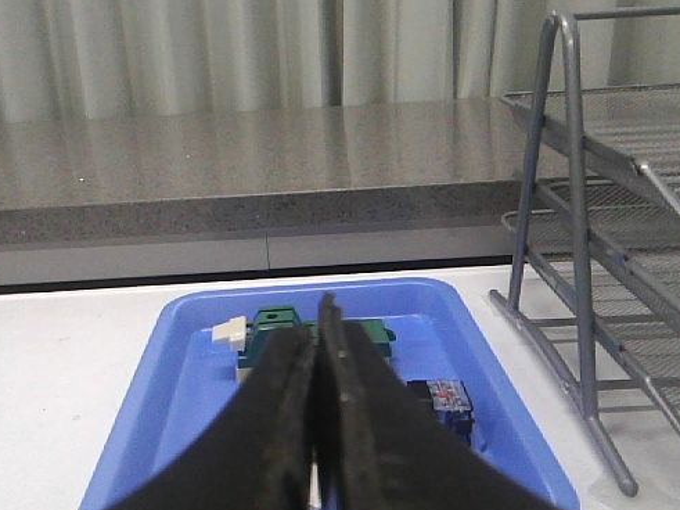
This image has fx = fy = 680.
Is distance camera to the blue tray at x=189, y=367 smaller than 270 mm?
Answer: Nope
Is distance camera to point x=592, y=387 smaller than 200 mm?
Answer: Nope
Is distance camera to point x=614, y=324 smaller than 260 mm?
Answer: Nope
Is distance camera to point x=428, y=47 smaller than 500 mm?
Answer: Nope
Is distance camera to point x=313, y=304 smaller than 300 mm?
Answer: Nope
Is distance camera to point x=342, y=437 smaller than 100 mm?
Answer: Yep
